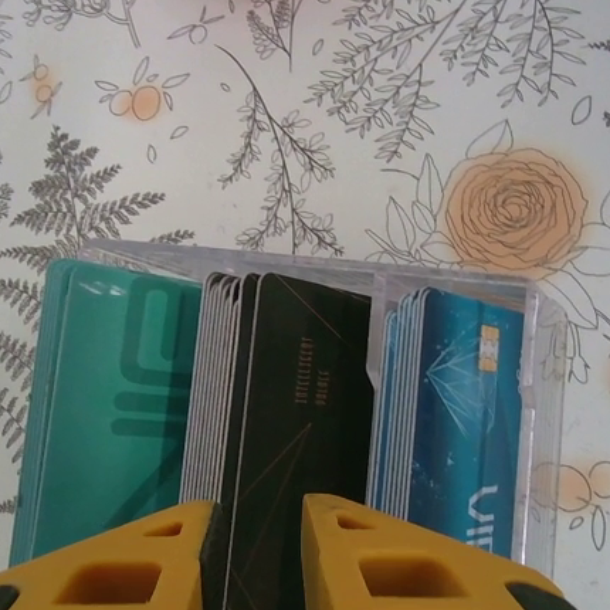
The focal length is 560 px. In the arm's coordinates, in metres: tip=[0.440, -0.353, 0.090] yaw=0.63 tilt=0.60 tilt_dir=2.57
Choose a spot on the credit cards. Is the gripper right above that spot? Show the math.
Credit cards: pixel (454, 403)
Going straight down, the gripper lands at: (289, 495)
Offset right in the picture ≈ 0.036 m
Offset up in the picture ≈ 0.018 m
Picture right, in the arm's axes = (cos(yaw), sin(yaw)) = (cos(0.63), sin(0.63)) = (0.808, 0.589)
Picture up, in the arm's axes = (-sin(yaw), cos(yaw)) = (-0.589, 0.808)
Move = offset right × picture right + offset up × picture up = 0.036 × (0.808, 0.589) + 0.018 × (-0.589, 0.808) = (0.018, 0.036) m
Goal = tip + move = (0.440, -0.353) + (0.018, 0.036) = (0.458, -0.317) m
Distance to move = √(0.018² + 0.036²) = 0.040 m
Lined up (within 0.02 m)? 0.040 ≥ 0.02, so no
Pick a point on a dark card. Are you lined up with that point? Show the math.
Dark card: pixel (298, 389)
Going straight down, the gripper lands at: (289, 495)
Offset right in the picture ≈ 0.001 m
Offset up in the picture ≈ 0.022 m
Picture right, in the arm's axes = (cos(yaw), sin(yaw)) = (cos(0.63), sin(0.63)) = (0.808, 0.589)
Picture up, in the arm's axes = (-sin(yaw), cos(yaw)) = (-0.589, 0.808)
Move = offset right × picture right + offset up × picture up = 0.001 × (0.808, 0.589) + 0.022 × (-0.589, 0.808) = (-0.012, 0.018) m
Goal = tip + move = (0.440, -0.353) + (-0.012, 0.018) = (0.428, -0.335) m
Distance to move = √((-0.012)² + 0.018²) = 0.022 m
Lined up (within 0.02 m)? 0.022 ≥ 0.02, so no
